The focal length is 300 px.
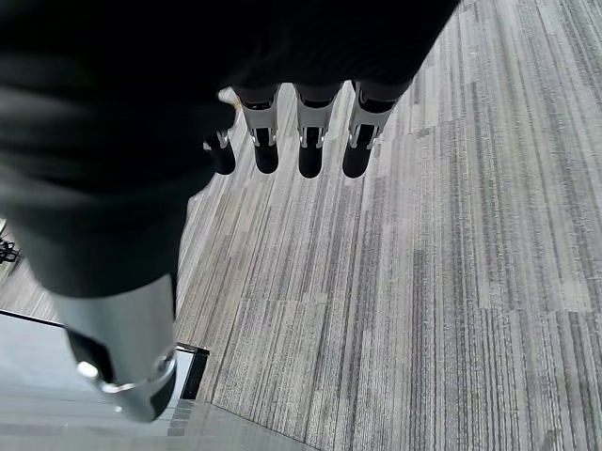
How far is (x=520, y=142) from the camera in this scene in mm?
543

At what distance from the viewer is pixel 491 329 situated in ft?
1.506

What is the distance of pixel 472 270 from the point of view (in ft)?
1.669

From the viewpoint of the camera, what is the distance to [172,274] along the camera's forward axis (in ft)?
0.217

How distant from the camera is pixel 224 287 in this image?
915mm

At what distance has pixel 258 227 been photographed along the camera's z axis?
0.931m

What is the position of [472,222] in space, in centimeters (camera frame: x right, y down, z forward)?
(33.7, -3.2, 54.0)

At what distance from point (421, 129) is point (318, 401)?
0.642 m

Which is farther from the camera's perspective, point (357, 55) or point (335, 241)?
point (335, 241)

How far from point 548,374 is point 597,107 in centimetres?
44.2

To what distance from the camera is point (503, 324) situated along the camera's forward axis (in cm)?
45.1

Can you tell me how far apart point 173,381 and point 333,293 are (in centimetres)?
59.9

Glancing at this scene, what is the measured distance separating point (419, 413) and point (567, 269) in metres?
0.310

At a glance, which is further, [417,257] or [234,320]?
[234,320]

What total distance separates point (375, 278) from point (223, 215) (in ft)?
2.089

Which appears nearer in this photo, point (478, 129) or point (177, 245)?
point (177, 245)

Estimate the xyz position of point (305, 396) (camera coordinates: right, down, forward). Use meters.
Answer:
(0.037, 0.316, 0.598)

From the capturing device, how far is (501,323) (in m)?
0.454

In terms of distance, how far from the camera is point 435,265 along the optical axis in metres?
0.550

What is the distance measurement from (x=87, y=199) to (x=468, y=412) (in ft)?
1.820

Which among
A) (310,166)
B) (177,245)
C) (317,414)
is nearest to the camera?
(177,245)

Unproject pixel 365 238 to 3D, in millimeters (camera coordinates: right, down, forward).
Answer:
(178, -4, 672)

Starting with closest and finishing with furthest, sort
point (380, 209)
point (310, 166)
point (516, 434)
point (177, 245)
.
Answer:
1. point (177, 245)
2. point (310, 166)
3. point (516, 434)
4. point (380, 209)
